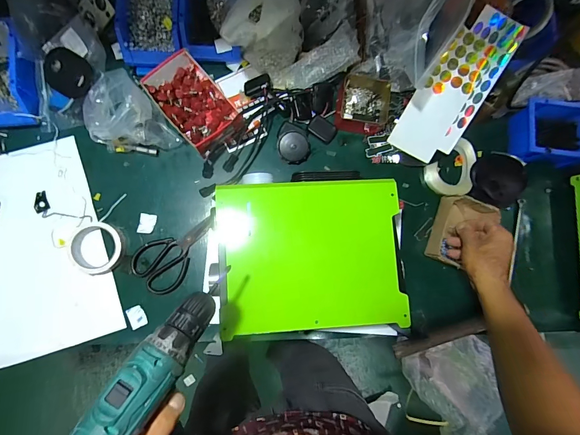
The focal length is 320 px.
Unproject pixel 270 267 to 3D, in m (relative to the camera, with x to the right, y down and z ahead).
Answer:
(-0.032, 0.081, 0.519)

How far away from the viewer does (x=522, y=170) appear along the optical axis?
673mm

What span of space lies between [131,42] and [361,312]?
26.14 inches

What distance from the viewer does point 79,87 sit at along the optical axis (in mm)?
636

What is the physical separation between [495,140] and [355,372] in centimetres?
107.4

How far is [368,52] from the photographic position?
650 mm

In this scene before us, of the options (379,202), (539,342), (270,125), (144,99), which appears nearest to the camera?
(539,342)

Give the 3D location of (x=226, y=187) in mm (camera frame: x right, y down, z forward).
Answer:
(-105, -49, 526)

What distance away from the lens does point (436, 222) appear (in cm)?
66.7

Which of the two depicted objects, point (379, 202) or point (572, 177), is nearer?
point (379, 202)

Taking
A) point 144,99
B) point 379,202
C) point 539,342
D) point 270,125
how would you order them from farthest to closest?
point 270,125, point 144,99, point 379,202, point 539,342

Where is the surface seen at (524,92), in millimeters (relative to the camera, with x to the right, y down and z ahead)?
(486, -259, 665)

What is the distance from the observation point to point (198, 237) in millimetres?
638

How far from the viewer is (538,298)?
0.697 meters

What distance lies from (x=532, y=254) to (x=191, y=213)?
72.8 centimetres

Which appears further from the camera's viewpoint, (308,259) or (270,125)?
(270,125)

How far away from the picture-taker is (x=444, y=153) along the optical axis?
0.663 m

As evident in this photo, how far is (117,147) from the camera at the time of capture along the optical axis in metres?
0.640

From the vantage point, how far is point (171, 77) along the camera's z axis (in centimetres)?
63.8

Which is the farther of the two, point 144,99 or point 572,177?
point 572,177

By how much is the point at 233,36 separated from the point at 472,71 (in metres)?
0.459

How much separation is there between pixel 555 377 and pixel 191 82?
0.746 meters

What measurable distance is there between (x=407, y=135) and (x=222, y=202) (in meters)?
0.412
